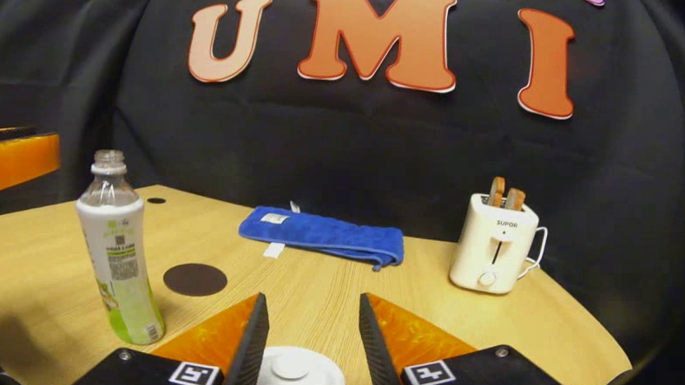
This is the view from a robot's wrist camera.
Depth difference? the folded blue towel near x=326, y=237 vs. the dark round coaster near x=194, y=279. I need it in mm.
184 mm farther.
Which is the closer of the two, the surface at x=218, y=376 or the surface at x=330, y=287?
Closer: the surface at x=218, y=376
Does the white toaster near x=492, y=245 lie beyond 300 mm of the camera? Yes or no?
yes
